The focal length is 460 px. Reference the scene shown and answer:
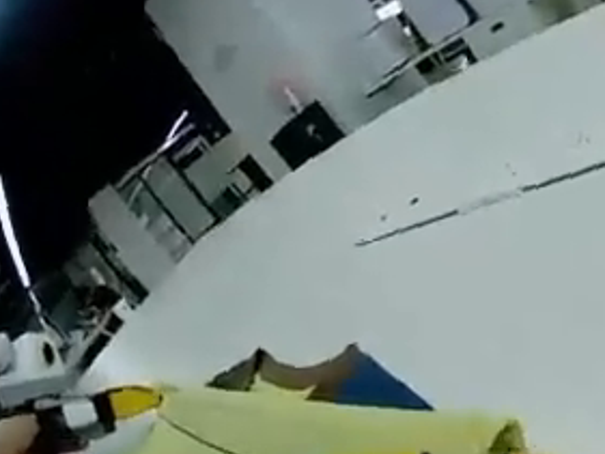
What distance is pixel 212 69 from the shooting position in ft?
10.836

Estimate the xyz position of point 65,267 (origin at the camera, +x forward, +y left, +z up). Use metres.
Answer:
(5.557, 3.289, -0.497)

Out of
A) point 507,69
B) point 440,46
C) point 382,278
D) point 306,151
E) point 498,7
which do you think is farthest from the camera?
point 306,151

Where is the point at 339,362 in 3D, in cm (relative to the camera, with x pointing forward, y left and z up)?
(24.7, -1.8, -7.6)

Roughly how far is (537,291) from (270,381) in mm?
186

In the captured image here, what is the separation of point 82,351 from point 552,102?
571.9 centimetres

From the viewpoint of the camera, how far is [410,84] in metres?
2.947

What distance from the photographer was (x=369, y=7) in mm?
3162

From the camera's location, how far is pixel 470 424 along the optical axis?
0.399ft

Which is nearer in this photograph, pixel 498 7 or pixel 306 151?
pixel 498 7

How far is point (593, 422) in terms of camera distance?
0.116 meters

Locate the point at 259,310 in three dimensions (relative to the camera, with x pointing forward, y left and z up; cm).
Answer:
(48.3, 4.9, -8.8)

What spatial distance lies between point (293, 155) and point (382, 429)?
9.246 feet

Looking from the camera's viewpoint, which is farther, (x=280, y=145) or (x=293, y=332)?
(x=280, y=145)

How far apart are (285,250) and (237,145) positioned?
123.54 inches

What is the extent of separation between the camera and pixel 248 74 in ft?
10.201

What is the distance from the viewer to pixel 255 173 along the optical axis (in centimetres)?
375.0

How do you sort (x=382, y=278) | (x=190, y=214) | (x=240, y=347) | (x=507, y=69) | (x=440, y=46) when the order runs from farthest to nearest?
1. (x=190, y=214)
2. (x=440, y=46)
3. (x=507, y=69)
4. (x=240, y=347)
5. (x=382, y=278)

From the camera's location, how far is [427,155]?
491 millimetres

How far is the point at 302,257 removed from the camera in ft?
1.698

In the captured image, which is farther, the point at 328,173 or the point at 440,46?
the point at 440,46

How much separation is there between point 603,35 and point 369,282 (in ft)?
1.376

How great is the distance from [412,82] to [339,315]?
291.3cm
